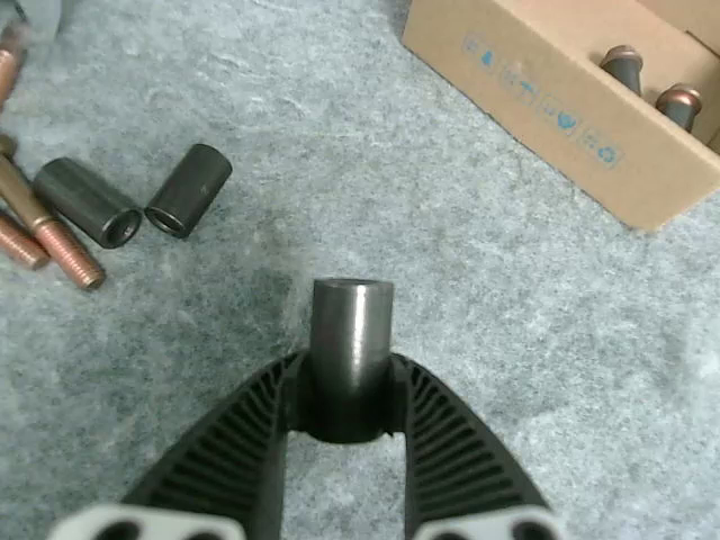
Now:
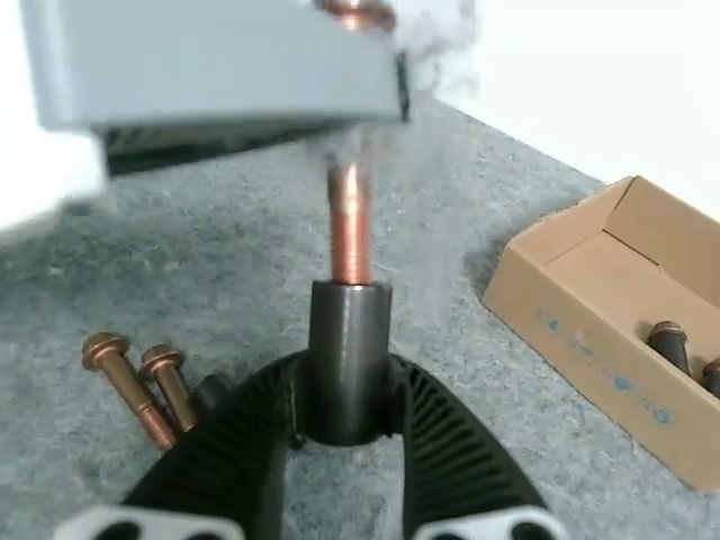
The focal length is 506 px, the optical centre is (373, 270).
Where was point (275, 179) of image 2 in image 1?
out of view
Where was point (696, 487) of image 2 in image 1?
[637, 228]
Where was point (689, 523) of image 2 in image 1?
[626, 264]
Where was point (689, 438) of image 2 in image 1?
[635, 174]
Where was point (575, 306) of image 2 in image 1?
[514, 27]
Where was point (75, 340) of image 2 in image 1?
out of view
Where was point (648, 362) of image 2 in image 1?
[597, 89]
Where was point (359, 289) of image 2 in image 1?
moved
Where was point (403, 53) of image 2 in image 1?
out of view
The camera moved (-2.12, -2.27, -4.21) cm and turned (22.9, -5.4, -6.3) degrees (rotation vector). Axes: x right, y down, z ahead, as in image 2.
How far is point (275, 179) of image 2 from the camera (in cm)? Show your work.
Match in image 1: out of view, so can't triangulate
Estimated depth ≈ 37.3 cm
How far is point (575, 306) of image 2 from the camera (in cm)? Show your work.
Match in image 1: (514, 27)
Lens distortion: small
Corrected for the turn = (514, 27) rotated by (-22.9, 5.4, 6.3) degrees = (565, 260)
Disparity in y = 260 - 306 = -46 px
Pixels from centre = 260 - 270 = -10 px
Depth = (focal length * move down - pixels from centre * move ahead) / disparity = (506 * (-2.27) - (-10) * (-4.21)) / (-46) = (-1148.62 - 42.1) / (-46) = -1190.72 / (-46) = 25.9 cm
